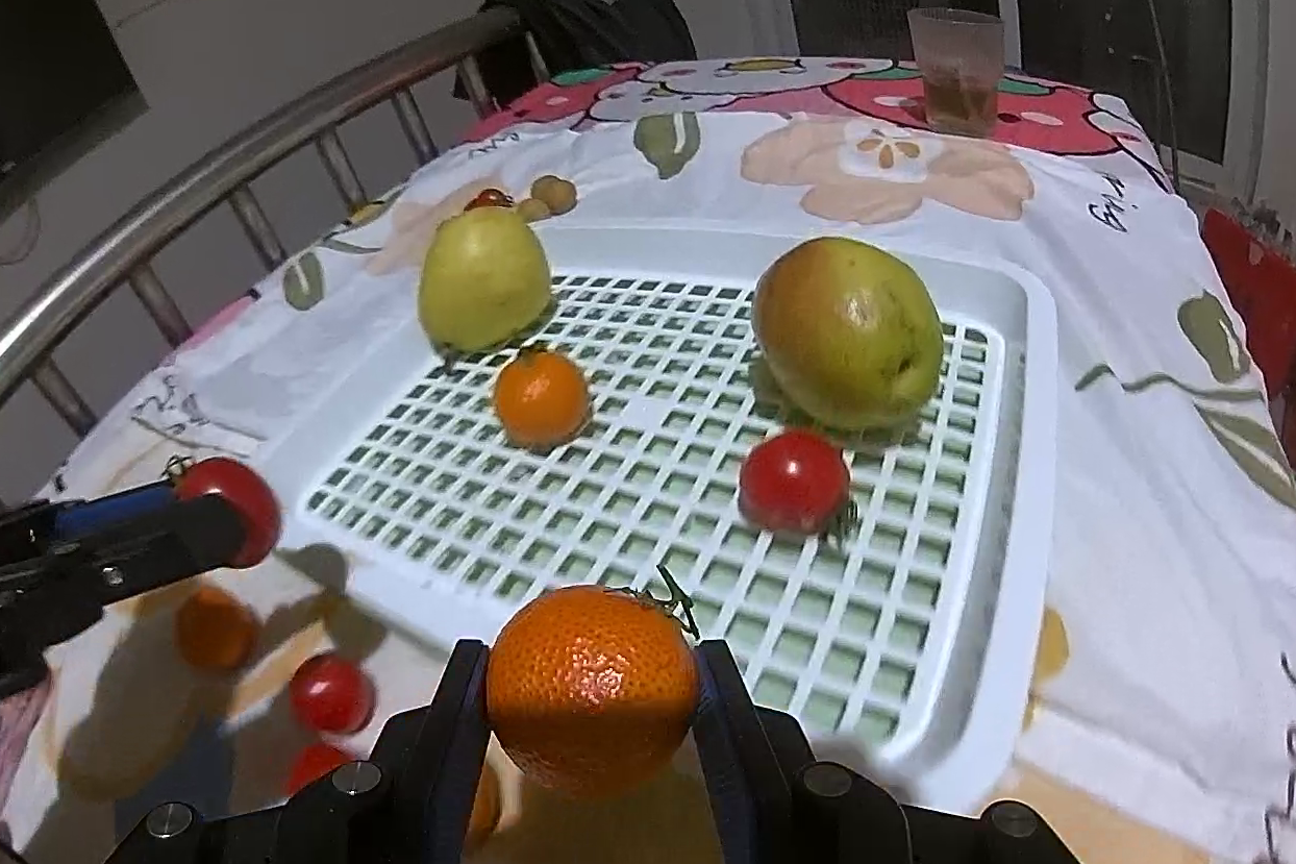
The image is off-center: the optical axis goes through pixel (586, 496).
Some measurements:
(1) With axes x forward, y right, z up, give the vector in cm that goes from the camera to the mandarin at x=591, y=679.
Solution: (9.8, 0.1, -3.0)
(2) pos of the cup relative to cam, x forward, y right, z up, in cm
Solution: (35.8, 30.2, 36.4)
